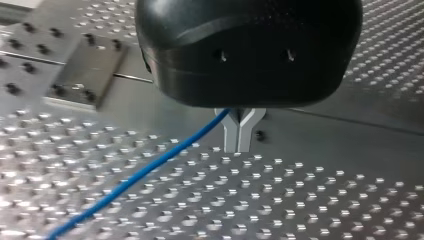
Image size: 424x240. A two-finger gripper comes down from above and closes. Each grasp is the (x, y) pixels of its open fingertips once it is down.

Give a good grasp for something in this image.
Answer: [[157, 147], [175, 171]]

